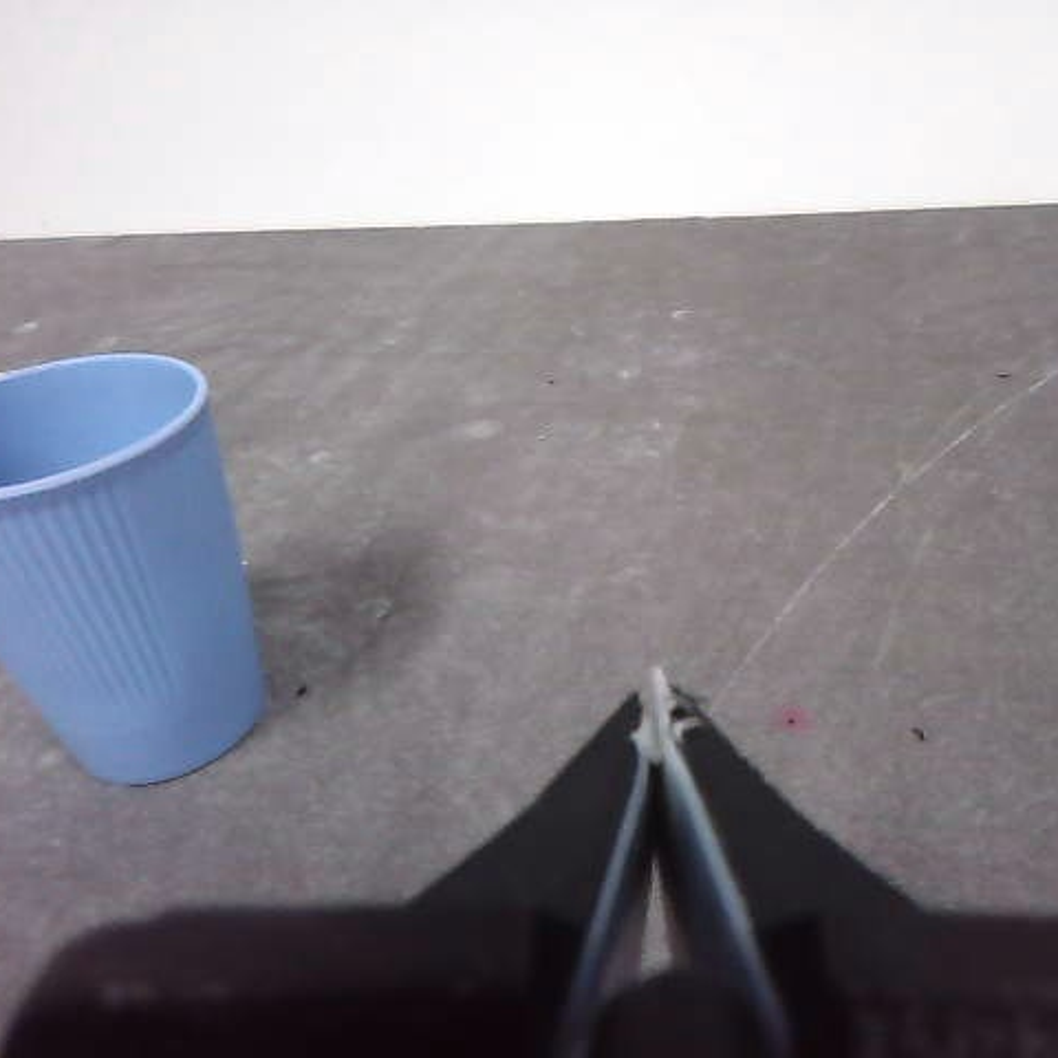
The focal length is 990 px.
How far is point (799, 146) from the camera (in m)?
0.687
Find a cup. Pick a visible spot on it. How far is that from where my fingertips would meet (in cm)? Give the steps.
Where the fingertips would meet: pixel (657, 717), depth ≈ 13.4 cm
Cup: pixel (91, 545), depth ≈ 24.5 cm
Forward = object depth − fingertip depth = 24.5 − 13.4 = 11.1 cm
Right of the fingertips ≈ -13.9 cm
Down from the fingertips ≈ -2.1 cm
Distance = √(forward² + right² + down²) = √(11.1² + (-13.9)² + (-2.1)²) = 17.9 cm
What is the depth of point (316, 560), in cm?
38.7
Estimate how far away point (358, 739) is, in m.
0.303
